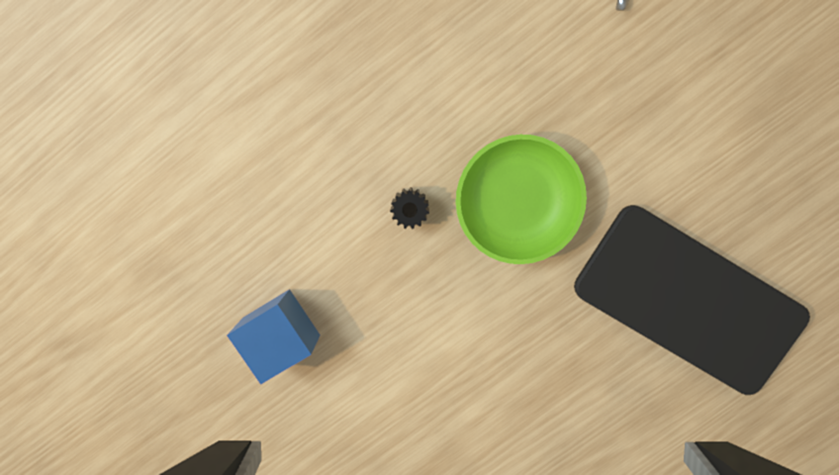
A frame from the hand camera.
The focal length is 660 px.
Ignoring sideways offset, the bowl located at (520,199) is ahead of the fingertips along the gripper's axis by 30.1cm.
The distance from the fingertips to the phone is 34.5cm.
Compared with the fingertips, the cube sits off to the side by 10.1cm to the left.
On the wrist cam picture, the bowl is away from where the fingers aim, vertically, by 0.9cm up.
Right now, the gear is 28.8cm from the gripper tips.
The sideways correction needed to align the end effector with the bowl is 5.4cm to the right.
